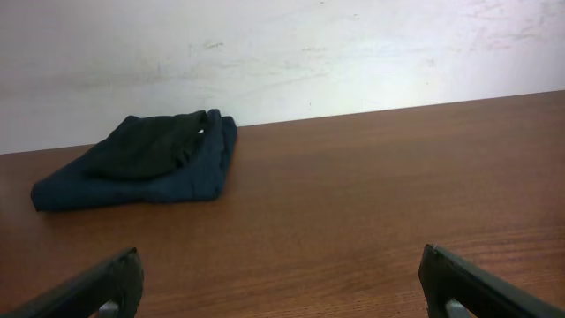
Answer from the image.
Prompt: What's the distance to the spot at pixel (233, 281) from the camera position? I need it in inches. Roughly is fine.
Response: Maybe 11 inches.

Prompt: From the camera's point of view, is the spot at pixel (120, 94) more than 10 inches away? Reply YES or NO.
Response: YES.

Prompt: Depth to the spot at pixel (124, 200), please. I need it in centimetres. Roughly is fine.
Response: I'd say 40 centimetres.

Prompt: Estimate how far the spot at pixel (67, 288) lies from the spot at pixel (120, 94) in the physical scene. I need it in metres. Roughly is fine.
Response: Straight line: 0.59 metres.

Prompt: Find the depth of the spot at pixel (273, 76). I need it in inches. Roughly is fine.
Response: 23 inches or so.

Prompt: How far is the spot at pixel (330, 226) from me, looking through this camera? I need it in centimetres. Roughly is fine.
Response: About 35 centimetres.

